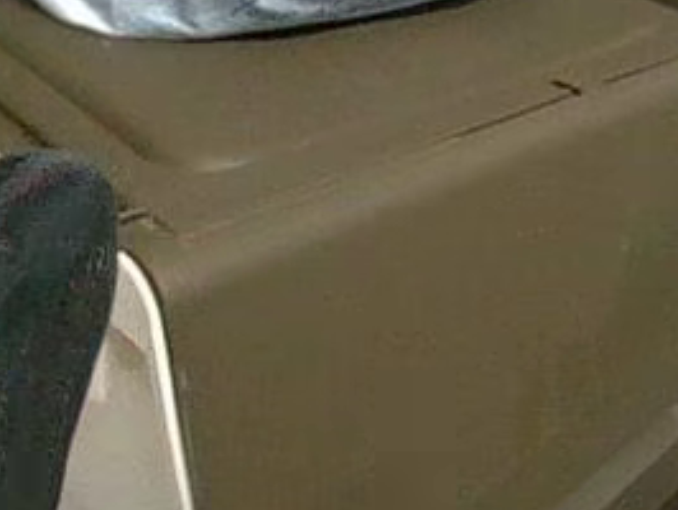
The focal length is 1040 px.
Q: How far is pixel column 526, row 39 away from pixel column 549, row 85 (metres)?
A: They're about 0.067 metres apart.
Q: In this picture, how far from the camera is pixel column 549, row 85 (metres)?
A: The depth is 0.365 metres.
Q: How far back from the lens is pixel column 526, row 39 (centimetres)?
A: Somewhere near 42.6 centimetres.
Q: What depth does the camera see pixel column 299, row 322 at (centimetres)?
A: Depth: 27.9 centimetres.
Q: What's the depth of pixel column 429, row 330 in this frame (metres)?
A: Pixel column 429, row 330 sits about 0.317 metres away.
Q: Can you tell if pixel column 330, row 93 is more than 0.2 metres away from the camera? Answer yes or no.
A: Yes
